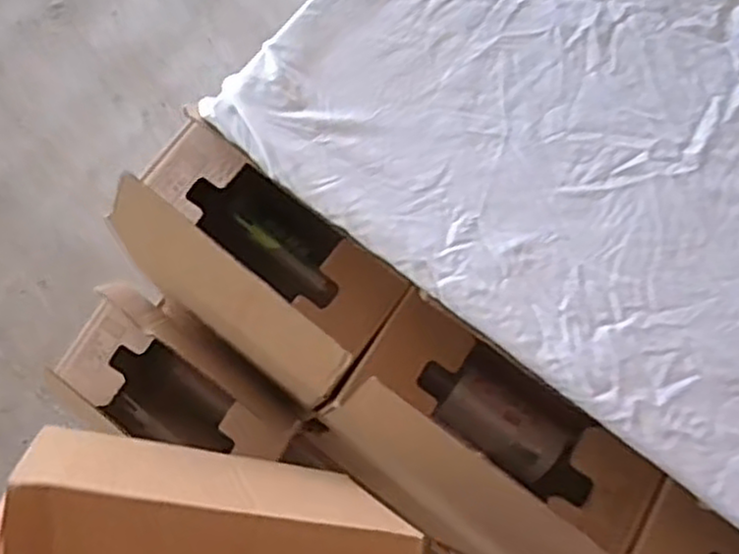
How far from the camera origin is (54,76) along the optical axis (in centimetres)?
126.9

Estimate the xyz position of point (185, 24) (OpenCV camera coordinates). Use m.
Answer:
(-0.345, -0.471, 1.345)

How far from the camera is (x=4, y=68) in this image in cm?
126.4

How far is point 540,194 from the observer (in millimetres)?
571

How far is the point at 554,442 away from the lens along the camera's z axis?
687mm

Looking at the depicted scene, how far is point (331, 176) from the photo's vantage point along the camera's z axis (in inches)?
21.40

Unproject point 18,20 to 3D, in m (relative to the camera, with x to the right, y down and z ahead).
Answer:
(-0.649, -0.476, 1.289)

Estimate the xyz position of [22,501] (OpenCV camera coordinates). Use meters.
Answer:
(-0.174, 0.113, 0.357)

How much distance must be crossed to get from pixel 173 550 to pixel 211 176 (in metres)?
0.317

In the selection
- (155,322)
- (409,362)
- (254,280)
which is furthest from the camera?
(155,322)

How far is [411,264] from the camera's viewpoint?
54.0 cm

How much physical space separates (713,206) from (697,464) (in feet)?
0.608

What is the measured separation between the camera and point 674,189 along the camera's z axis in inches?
23.13

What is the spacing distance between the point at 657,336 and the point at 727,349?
0.161 ft

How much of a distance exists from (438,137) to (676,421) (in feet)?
0.826

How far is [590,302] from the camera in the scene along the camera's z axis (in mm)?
555

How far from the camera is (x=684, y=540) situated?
1.952 feet

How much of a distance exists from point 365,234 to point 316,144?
0.245ft

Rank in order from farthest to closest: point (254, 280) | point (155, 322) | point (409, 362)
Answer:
1. point (155, 322)
2. point (409, 362)
3. point (254, 280)

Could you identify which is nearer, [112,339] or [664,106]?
[664,106]

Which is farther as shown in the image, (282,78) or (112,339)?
(112,339)

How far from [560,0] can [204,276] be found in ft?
1.163

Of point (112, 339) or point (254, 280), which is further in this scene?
point (112, 339)
